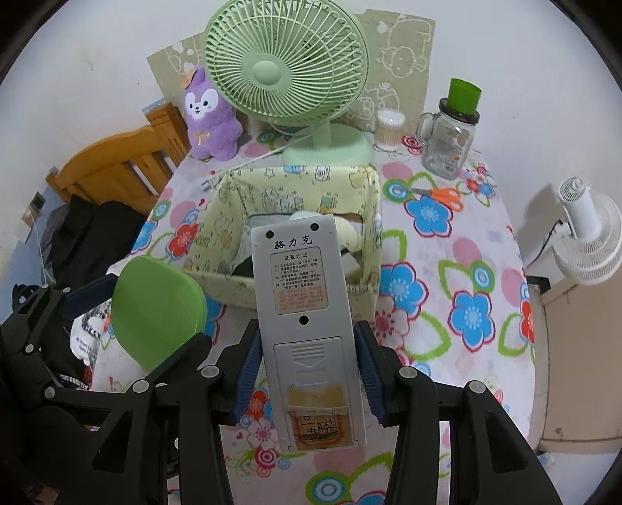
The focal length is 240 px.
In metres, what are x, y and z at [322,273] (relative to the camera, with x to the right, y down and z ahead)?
(0.006, 0.004, 0.111)

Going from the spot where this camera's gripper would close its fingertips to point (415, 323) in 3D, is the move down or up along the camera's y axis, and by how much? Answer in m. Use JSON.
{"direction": "down", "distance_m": 0.034}

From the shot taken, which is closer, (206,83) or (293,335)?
(293,335)

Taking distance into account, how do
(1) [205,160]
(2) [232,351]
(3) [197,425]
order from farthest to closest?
(1) [205,160]
(2) [232,351]
(3) [197,425]

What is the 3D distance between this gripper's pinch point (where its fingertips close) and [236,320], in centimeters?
19.6

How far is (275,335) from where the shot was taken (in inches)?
4.19

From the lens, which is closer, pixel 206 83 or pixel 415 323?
pixel 415 323

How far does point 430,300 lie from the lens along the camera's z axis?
0.279 m

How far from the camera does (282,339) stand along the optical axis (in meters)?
0.106

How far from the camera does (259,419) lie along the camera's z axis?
23.6cm

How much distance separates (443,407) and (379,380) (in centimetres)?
2.6

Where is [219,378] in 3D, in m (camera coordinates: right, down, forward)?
(-0.031, 0.038, 0.071)

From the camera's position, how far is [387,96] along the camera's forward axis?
14.91 inches

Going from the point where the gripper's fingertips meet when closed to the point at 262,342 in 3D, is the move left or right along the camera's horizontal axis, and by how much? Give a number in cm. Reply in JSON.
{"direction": "left", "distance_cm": 2.3}

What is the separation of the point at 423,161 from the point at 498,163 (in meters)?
0.288

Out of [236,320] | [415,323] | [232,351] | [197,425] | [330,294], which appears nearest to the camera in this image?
[197,425]

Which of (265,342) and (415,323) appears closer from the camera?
(265,342)

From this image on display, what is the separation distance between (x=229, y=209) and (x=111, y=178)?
73.9 cm

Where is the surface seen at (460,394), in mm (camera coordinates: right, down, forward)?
(54, 46, 64)

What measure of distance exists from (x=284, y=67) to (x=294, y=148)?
0.743 ft

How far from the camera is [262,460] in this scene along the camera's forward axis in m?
0.211

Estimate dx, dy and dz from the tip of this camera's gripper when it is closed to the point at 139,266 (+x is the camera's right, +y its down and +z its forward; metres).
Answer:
(-0.122, -0.036, 0.010)

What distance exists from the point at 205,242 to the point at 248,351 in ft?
0.649

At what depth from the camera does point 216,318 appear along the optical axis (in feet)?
0.982

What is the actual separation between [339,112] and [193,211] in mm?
306

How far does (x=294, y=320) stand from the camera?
10.8 cm

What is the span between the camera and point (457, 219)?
33.1 centimetres
